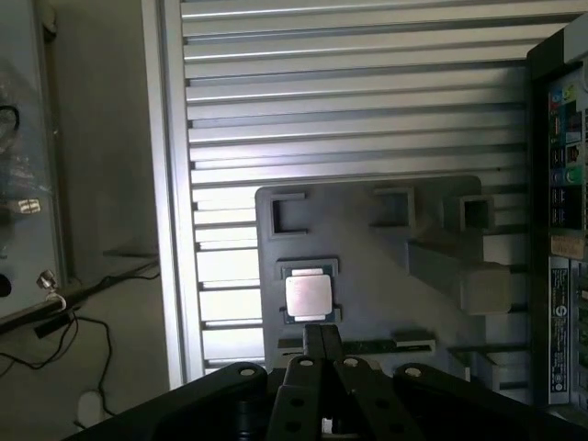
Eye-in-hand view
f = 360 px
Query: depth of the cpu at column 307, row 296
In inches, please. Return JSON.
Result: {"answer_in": 13.1}
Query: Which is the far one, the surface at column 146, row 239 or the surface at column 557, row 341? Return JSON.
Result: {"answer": "surface at column 146, row 239"}
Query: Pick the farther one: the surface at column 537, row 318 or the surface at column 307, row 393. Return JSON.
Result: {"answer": "surface at column 537, row 318"}
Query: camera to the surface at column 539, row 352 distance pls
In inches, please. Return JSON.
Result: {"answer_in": 13.4}
